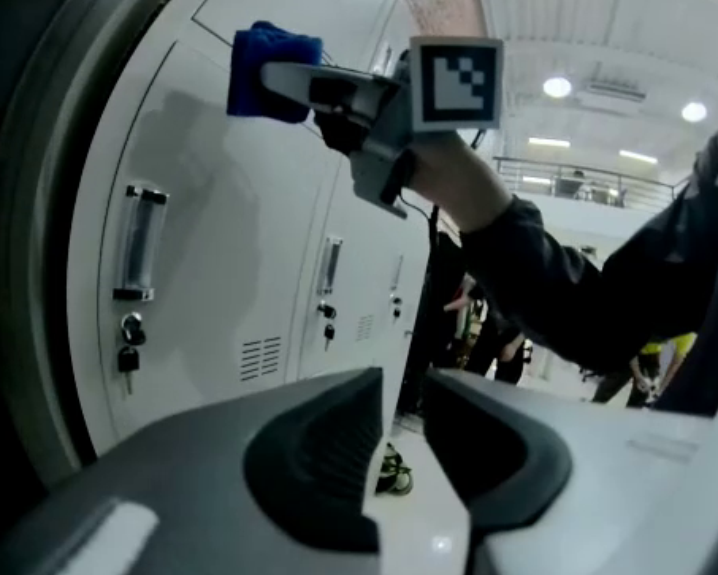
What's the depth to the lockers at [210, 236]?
251 mm

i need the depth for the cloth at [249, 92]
155 mm

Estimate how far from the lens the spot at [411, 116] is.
135 mm

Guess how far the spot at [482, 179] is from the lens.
171 mm

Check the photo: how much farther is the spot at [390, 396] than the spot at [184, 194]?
615 mm

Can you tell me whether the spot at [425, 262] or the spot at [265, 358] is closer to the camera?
the spot at [265, 358]

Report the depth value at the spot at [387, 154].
159 mm

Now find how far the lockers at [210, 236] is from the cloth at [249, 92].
157 mm

